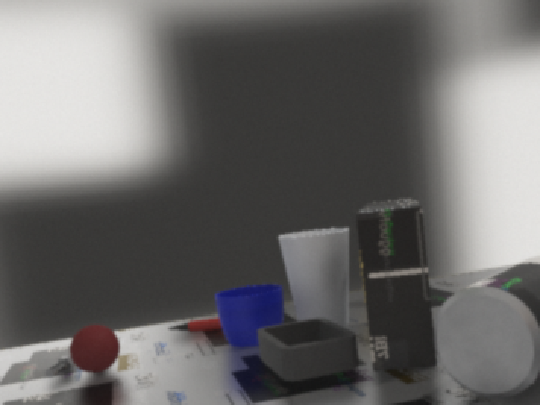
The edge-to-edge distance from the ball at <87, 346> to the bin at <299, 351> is 4.7 in.
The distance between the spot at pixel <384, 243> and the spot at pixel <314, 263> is 6.0 in.
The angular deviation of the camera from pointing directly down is 89°.
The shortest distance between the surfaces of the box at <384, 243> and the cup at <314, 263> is 0.8 in.
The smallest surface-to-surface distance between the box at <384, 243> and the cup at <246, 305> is 3.2 in.
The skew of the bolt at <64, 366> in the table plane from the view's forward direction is 13°.
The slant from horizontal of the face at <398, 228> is 90°.
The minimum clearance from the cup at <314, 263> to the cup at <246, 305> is 0.5 in.
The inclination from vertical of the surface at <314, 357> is 0°.
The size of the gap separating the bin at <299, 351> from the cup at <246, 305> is 1.3 in.
